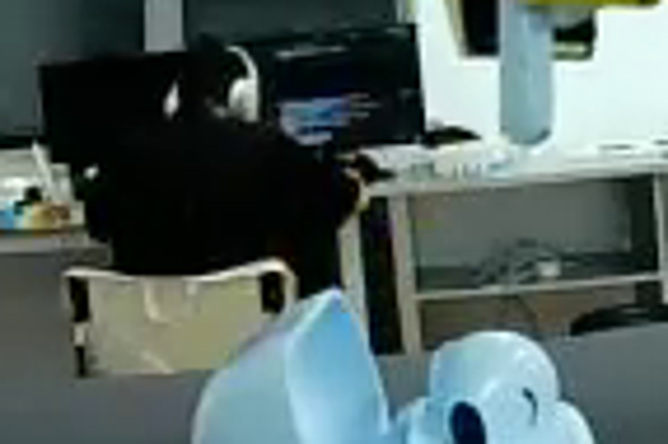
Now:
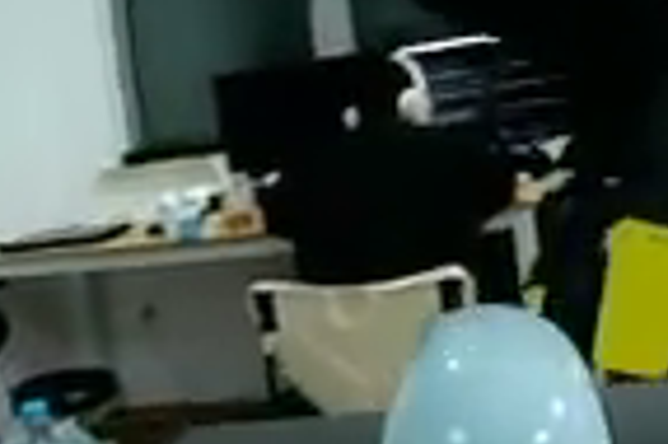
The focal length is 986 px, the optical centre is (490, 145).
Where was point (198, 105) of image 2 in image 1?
[22, 95]
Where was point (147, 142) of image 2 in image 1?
out of view
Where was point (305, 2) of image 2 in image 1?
out of view
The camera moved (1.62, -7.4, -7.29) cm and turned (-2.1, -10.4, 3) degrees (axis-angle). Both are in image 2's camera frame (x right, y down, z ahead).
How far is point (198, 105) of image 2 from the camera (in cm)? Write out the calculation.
Match in image 1: (22, 95)
Lens distortion: too large to triangulate
Depth ~ 331.8 cm
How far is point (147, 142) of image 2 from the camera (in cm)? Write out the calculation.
Match in image 1: out of view, so can't triangulate
Depth ~ 334.3 cm
